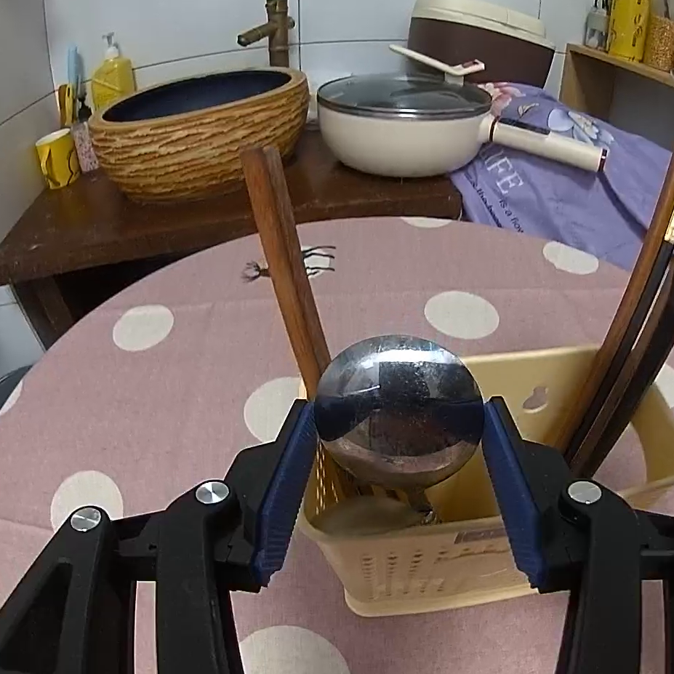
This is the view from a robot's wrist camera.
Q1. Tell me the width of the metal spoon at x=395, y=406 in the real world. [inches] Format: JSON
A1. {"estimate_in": 1.9}

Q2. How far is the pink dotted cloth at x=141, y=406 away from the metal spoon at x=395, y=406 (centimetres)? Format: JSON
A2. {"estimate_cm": 31.3}

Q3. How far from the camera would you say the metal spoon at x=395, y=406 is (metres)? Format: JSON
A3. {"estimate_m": 0.114}

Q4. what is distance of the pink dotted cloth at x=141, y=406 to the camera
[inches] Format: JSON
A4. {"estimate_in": 12.8}

